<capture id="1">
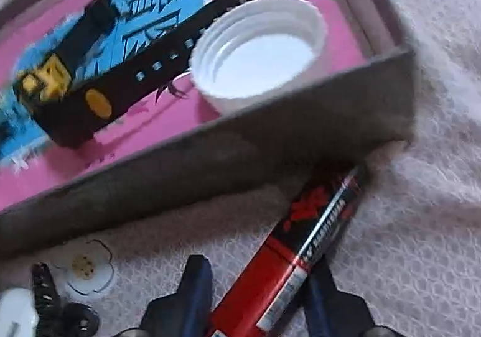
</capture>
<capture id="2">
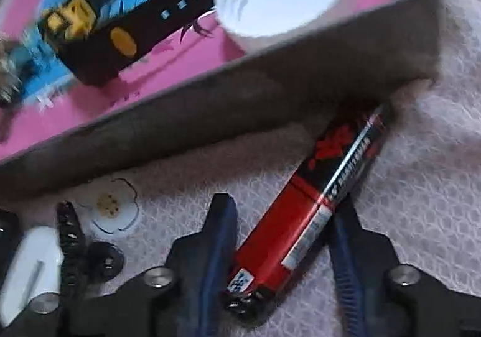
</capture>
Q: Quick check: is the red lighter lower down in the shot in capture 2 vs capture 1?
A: No
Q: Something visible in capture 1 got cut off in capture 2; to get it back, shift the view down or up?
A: Up
